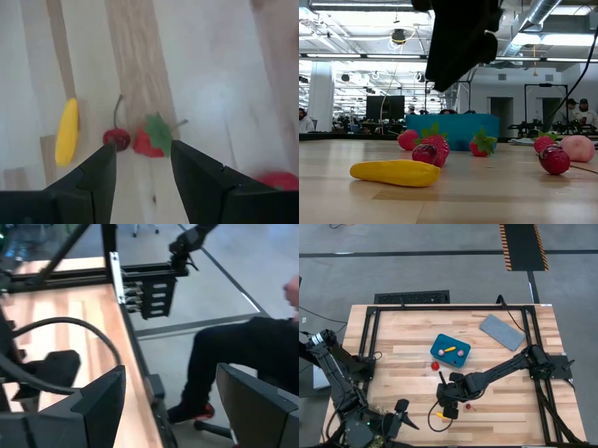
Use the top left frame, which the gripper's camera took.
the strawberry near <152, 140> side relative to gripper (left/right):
right
